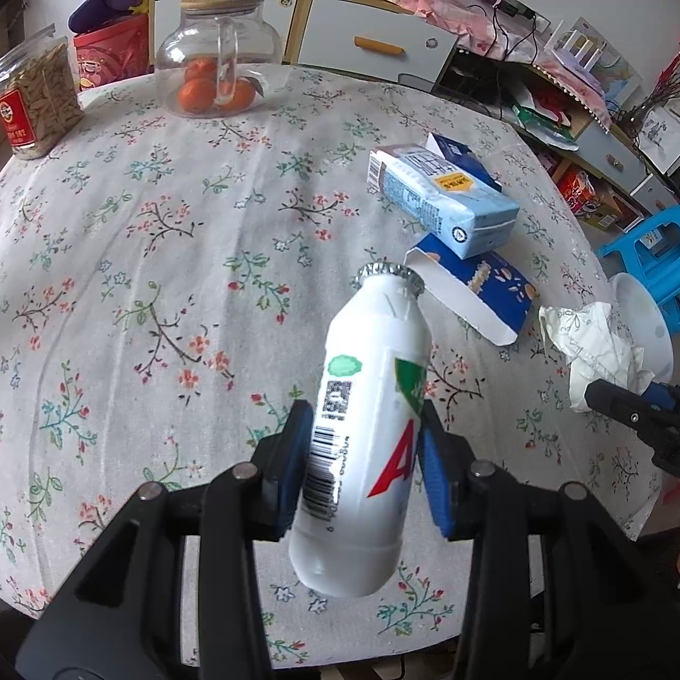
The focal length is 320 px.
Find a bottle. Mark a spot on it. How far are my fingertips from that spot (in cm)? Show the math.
Where the fingertips would meet: pixel (360, 412), depth ~ 13.1 cm
Bottle: pixel (346, 544), depth ~ 7.6 cm
Forward = object depth - fingertip depth = 7.6 - 13.1 = -5.5 cm
Right of the fingertips ~ -0.4 cm
Down from the fingertips ~ 2.6 cm
Distance = sqrt(forward**2 + right**2 + down**2) = sqrt((-5.5)**2 + (-0.4)**2 + 2.6**2) = 6.1 cm
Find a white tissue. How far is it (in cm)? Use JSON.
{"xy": [581, 333], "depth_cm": 16.1}
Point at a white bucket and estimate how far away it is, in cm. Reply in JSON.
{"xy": [633, 305], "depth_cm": 40.8}
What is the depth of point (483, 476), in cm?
7.3
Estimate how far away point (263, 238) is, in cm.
19.7
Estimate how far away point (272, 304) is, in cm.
18.0
